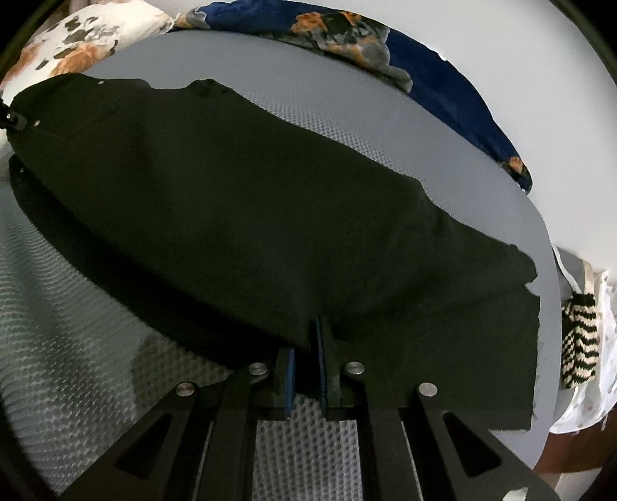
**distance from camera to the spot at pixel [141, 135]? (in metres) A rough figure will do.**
0.13 metres.

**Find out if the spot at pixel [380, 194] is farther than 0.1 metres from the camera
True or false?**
True.

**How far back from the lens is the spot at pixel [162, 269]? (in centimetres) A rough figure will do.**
11 centimetres.

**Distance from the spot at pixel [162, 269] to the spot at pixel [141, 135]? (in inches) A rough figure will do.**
5 inches.

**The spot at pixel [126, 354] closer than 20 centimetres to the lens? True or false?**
True.

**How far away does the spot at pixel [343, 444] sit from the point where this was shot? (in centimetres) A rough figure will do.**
11 centimetres.

